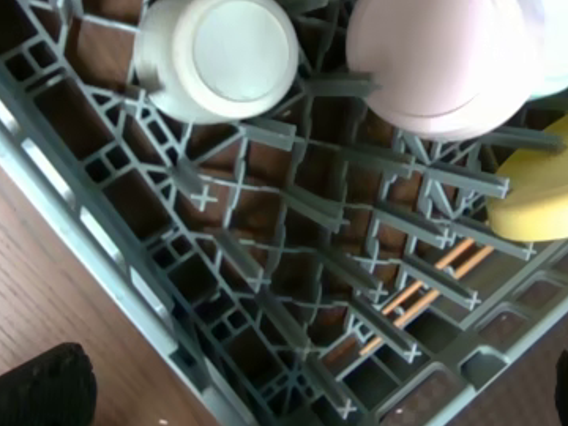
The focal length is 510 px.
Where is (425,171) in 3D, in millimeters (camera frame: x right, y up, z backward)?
(109, 32, -389)

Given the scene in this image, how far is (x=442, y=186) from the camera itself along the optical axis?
1.321 feet

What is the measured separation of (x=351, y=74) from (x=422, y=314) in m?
0.220

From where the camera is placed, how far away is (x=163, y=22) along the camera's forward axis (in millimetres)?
238

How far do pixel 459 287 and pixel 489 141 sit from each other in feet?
0.399

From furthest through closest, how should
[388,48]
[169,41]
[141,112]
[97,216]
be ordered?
[141,112], [388,48], [97,216], [169,41]

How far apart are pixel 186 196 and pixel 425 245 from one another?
7.87 inches

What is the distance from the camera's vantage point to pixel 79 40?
0.298 m

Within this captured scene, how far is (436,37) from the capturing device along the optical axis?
27.1 centimetres

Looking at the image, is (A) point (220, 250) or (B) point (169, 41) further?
(A) point (220, 250)

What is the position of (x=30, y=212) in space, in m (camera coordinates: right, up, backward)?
(-0.150, 0.001, -0.316)

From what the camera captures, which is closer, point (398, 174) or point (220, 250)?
point (220, 250)

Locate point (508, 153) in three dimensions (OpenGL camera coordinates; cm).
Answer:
(18.9, 5.0, -41.6)

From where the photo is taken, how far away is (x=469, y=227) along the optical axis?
395 mm

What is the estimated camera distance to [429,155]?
0.394 meters

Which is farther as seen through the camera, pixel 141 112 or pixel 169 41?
pixel 141 112

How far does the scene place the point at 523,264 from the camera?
0.406 meters

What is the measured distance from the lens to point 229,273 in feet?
1.171

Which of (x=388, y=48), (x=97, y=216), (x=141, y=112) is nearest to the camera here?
(x=97, y=216)

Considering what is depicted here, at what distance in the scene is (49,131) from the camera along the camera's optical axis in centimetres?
29.1

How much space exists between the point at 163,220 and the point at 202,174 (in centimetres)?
3.9

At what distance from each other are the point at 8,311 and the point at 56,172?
0.133 m

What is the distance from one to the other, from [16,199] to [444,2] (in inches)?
10.56
